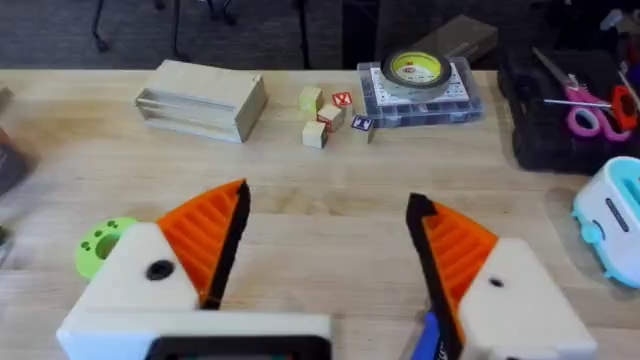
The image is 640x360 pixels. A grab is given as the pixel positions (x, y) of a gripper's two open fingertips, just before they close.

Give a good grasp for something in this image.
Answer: [[299, 128], [335, 145]]

